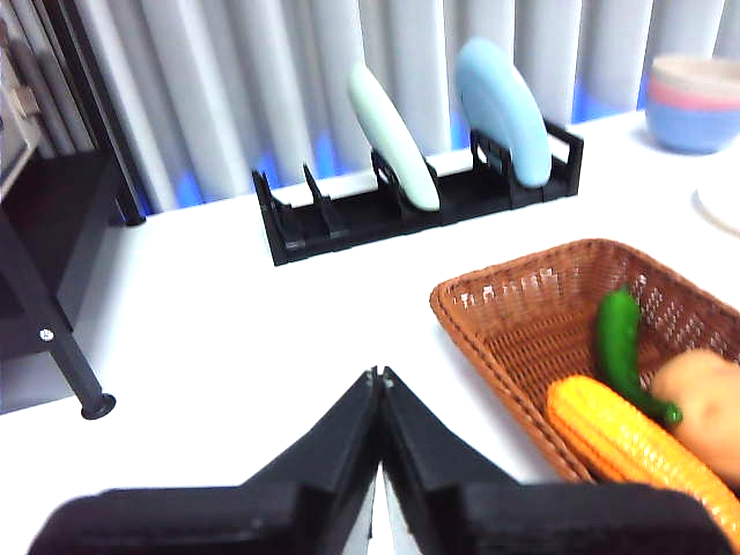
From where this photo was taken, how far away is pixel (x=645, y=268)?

about 17.7 in

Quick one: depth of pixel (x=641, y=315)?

about 17.8 in

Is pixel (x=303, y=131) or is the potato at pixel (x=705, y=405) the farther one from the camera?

pixel (x=303, y=131)

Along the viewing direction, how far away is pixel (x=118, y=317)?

about 22.3 in

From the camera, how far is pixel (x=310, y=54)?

about 29.7 in

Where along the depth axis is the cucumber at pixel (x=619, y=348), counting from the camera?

about 15.8 in

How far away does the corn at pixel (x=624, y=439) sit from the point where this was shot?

about 12.0 in

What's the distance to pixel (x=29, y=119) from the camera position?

about 24.7 in

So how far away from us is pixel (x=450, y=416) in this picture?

about 16.3 in

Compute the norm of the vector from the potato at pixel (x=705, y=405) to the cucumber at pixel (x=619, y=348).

about 3.6 in

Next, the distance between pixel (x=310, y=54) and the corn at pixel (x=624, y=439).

about 25.9 in

